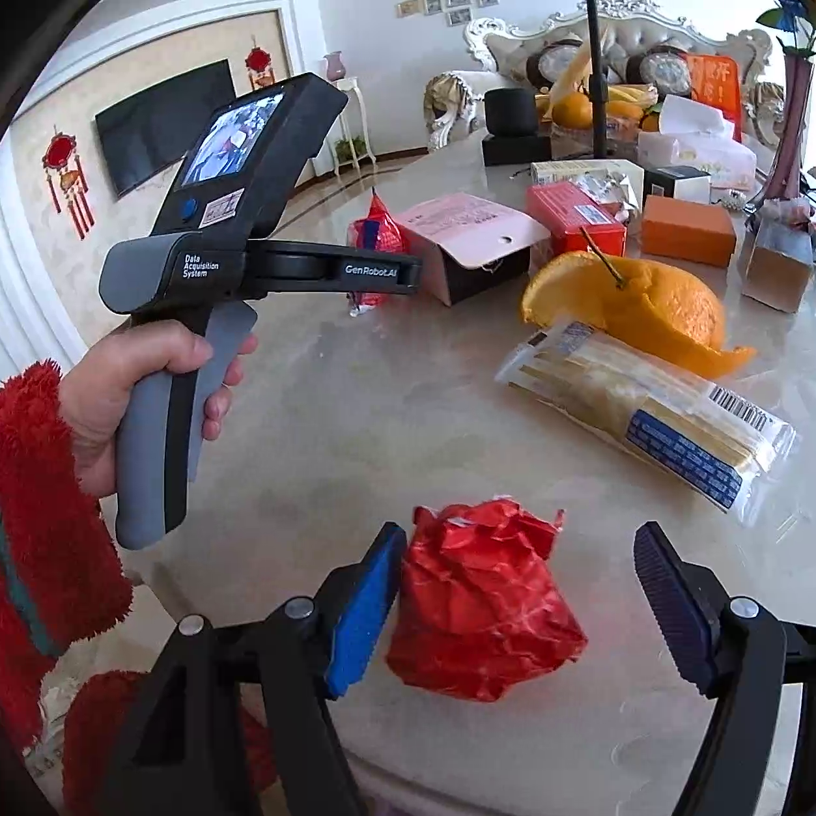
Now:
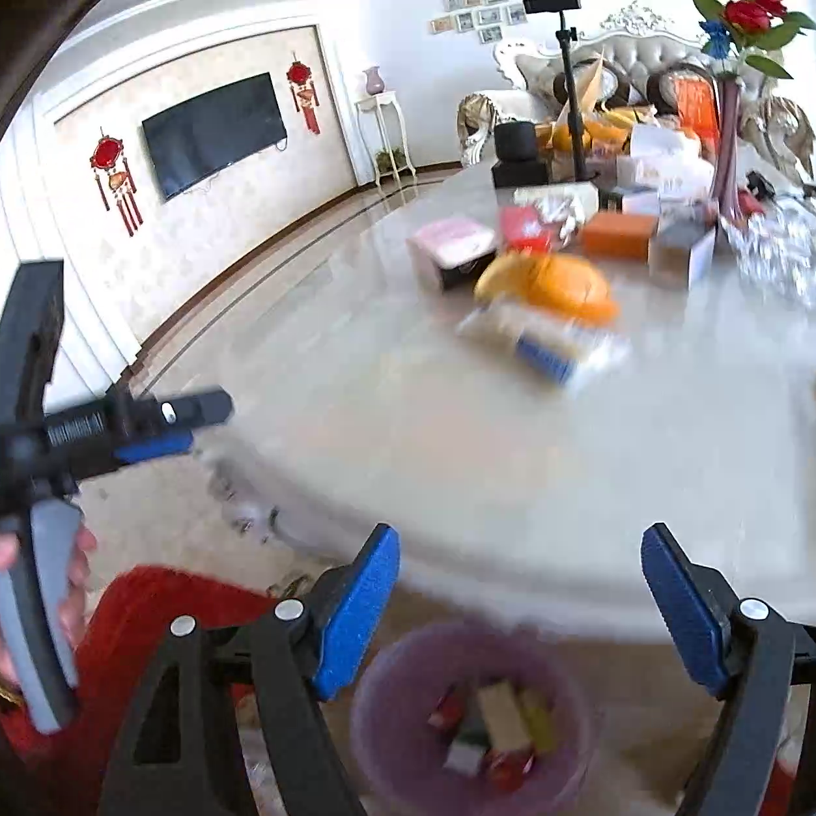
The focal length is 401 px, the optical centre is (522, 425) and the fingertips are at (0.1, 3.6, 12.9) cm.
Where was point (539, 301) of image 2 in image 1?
[638, 332]
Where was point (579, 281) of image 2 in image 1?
[699, 303]
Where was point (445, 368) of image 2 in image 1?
[494, 448]
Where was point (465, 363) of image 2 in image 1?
[526, 439]
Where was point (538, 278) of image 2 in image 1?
[645, 296]
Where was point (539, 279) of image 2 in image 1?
[648, 299]
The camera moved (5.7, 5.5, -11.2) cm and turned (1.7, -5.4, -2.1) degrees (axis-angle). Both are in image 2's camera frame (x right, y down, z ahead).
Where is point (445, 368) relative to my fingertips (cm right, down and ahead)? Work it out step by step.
In image 1: (494, 448)
Lens distortion: small
Corrected for the turn = (494, 448) rotated by (-1.7, 5.4, 2.1) degrees = (531, 460)
Shift in y = 460 - 368 = 92 px
Pixels from centre = 460 - 425 = 35 px
Depth = (focal length × move down - pixels from centre × move ahead) / shift = (401 × 5.5 - 35 × (-11.2)) / 92 = (2205.5 - (-392)) / 92 = 2597.5 / 92 = 28.2 cm
Right of the camera ≈ -5.6 cm
Down from the camera ≈ -4.1 cm
From the fingertips = (right, down, depth) - fingertips = (-5.6, -4.1, 28.2) - (0.1, 3.6, 12.9) = (-5.7, -7.7, 15.3) cm
Between the fingers? no
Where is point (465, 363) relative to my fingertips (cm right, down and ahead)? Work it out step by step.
In image 1: (526, 439)
Lens distortion: small
Corrected for the turn = (526, 439) rotated by (-1.7, 5.4, 2.1) degrees = (563, 452)
Shift in x = 563 - 465 = 98 px
Pixels from centre = 563 - 522 = 41 px
Depth = (focal length × move right - pixels from centre × move ahead) / shift = (401 × 5.7 - 41 × (-11.2)) / 98 = (2285.7 - (-459.2)) / 98 = 2744.9 / 98 = 28.0 cm
Right of the camera = (x - centre x) × depth / focal length = (465 - 522) × 28.0 / 401 = -4.0 cm
Down from the camera = (y - centre y) × depth / focal length = (363 - 425) × 28.0 / 401 = -4.3 cm
From the fingertips = (right, down, depth) - fingertips = (-4.0, -4.3, 28.0) - (0.1, 3.6, 12.9) = (-4.1, -7.9, 15.1) cm
Between the fingers? no
